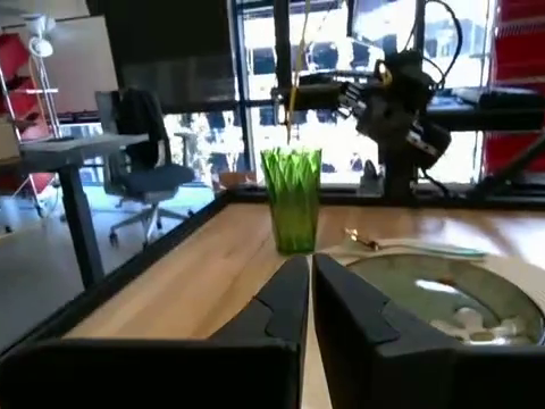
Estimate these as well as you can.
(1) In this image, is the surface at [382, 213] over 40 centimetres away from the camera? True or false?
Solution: True
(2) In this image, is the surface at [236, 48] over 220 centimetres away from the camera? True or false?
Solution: True
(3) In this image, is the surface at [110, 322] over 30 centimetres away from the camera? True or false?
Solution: True
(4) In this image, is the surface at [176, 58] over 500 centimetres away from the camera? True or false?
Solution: False
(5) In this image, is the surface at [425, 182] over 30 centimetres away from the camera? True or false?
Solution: True
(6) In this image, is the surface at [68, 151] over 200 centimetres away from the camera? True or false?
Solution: False
